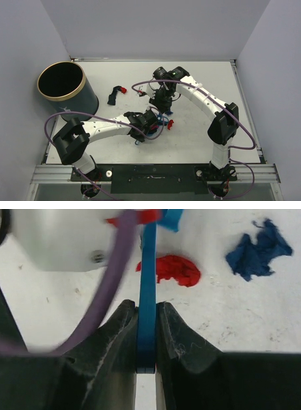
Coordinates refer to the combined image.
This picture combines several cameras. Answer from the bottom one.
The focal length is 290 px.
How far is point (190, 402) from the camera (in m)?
0.050
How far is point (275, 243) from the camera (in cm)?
27.3
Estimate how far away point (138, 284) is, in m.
0.324
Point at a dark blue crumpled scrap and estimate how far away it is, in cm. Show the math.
Location: (259, 250)
Edges: (236, 273), (278, 231)
Size in pixels = √((278 - 236)² + (273 - 231)²) = 59 px
Real size ≈ 5.5 cm
Depth = focal length × real size / size in pixels = 290 × 5.5 / 59 = 27.0 cm
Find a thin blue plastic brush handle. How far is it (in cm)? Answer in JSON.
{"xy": [146, 278], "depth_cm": 13.8}
